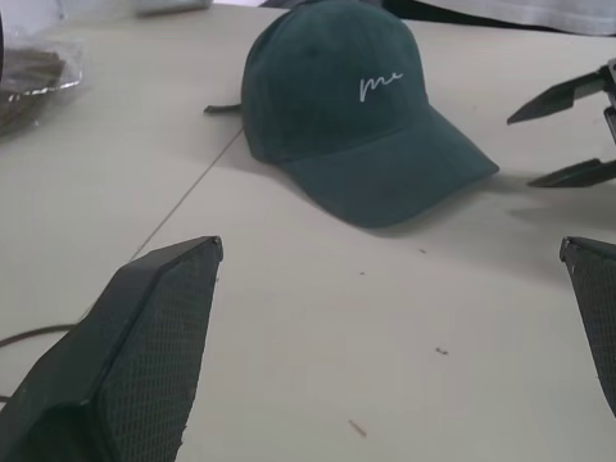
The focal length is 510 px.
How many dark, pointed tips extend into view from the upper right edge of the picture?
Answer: There are two pointed tips.
the green cap at column 347, row 112 how wide
Answer: 15.1 centimeters.
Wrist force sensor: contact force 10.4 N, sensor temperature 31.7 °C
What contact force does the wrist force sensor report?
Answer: 10.4 N
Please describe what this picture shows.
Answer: A dark green cap with white script lettering rests on a pale surface, with dark gripper fingers in the foreground.
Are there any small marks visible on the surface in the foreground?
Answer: Yes, there are.
